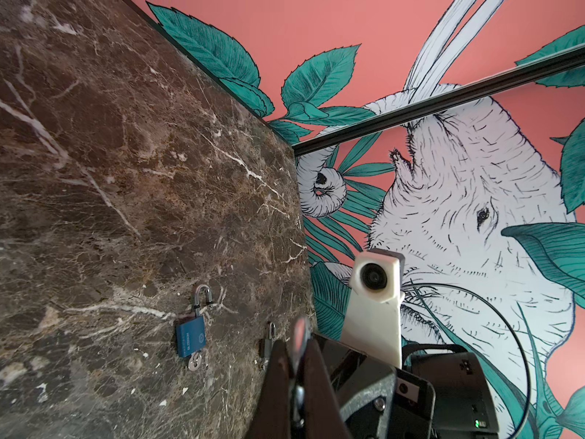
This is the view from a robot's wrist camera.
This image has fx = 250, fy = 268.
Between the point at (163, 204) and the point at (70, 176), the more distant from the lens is the point at (163, 204).
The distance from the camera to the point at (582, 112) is 0.56 meters.
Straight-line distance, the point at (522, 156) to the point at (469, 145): 0.12 meters.
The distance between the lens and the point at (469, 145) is 0.66 meters.
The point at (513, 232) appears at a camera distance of 0.60 meters.
